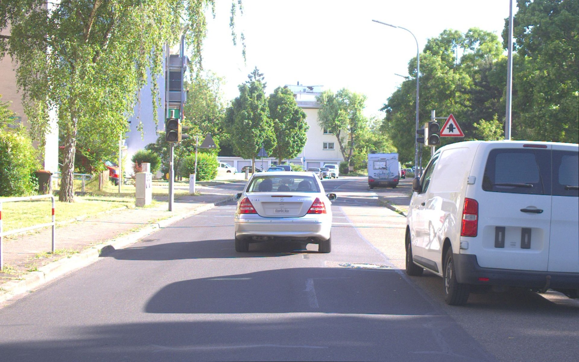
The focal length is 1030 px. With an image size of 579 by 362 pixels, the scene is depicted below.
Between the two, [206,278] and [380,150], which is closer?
[206,278]

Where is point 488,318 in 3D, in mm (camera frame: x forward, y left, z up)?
(10789, -2104, -1465)

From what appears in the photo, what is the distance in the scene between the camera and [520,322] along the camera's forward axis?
10.5 metres

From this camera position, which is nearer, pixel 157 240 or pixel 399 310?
pixel 399 310

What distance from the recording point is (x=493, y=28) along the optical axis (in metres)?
76.5

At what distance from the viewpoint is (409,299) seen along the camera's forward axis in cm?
1232

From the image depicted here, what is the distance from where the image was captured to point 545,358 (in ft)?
28.2

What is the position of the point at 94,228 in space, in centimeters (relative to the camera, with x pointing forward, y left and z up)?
(2305, 430, -113)

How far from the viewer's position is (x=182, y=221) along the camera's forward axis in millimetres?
28437

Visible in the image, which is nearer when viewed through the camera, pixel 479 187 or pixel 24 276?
pixel 479 187

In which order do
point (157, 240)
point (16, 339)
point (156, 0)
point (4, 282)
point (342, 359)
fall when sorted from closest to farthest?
1. point (342, 359)
2. point (16, 339)
3. point (4, 282)
4. point (157, 240)
5. point (156, 0)

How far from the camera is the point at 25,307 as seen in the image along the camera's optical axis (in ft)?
36.5

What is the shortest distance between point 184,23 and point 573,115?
20293mm

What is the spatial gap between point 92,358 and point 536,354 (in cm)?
374

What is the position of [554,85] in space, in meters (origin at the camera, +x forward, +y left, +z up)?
(46.66, -12.03, 4.13)

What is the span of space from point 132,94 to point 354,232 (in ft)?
32.8

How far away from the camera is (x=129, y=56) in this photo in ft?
104

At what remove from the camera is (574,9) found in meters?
45.9

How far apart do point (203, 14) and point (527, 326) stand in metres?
24.4

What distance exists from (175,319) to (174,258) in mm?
7475

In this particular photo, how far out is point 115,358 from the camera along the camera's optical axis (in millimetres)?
8189

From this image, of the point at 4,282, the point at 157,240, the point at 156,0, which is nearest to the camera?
the point at 4,282

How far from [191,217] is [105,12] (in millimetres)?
6507
